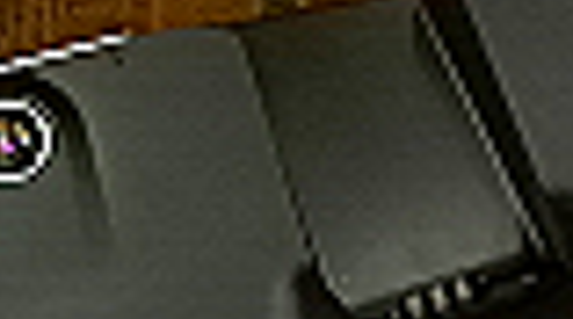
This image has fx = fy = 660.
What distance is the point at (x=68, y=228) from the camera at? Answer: ~41.0 centimetres.
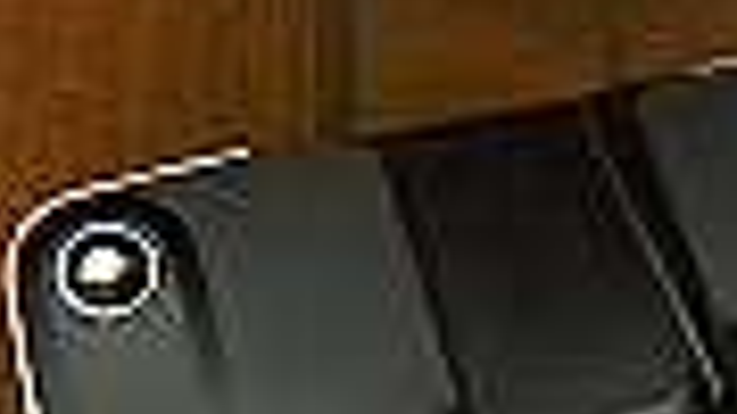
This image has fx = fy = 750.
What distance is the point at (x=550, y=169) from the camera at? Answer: ~53.9 centimetres.
